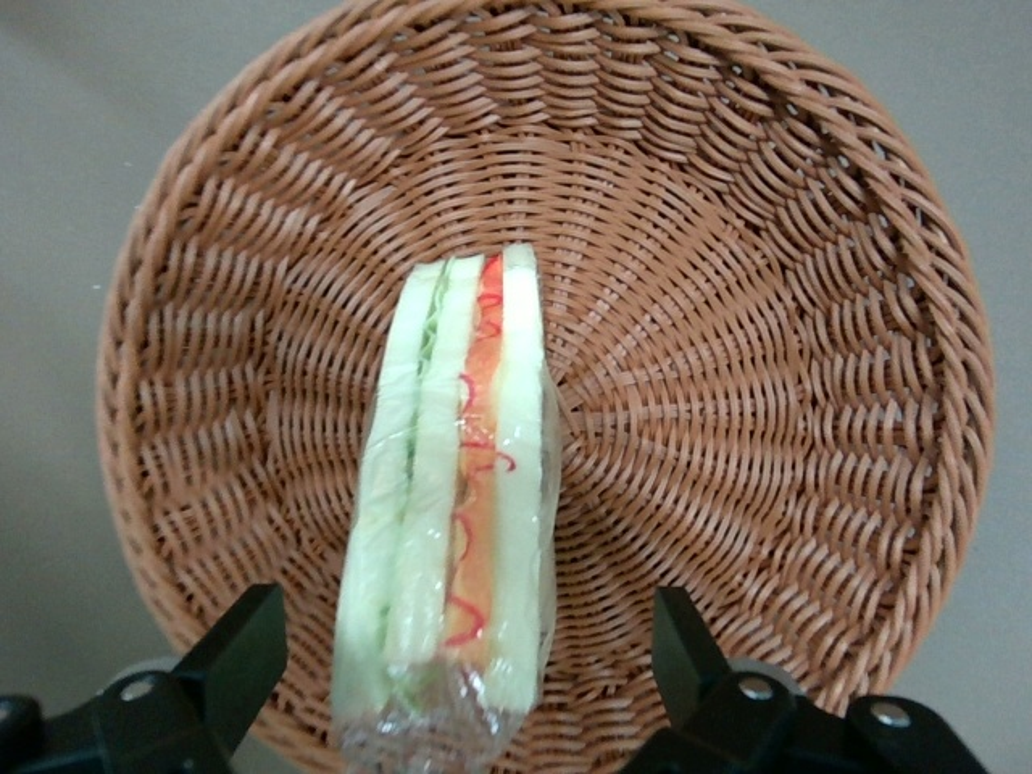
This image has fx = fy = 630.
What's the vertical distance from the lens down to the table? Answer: 10 in
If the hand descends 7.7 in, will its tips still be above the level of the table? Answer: nope
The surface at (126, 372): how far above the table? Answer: 2 in
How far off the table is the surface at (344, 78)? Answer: 2 in
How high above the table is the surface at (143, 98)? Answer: 0 in
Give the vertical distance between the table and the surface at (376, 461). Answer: 4 in
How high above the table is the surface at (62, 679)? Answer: 0 in
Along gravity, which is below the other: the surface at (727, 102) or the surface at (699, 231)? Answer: the surface at (699, 231)
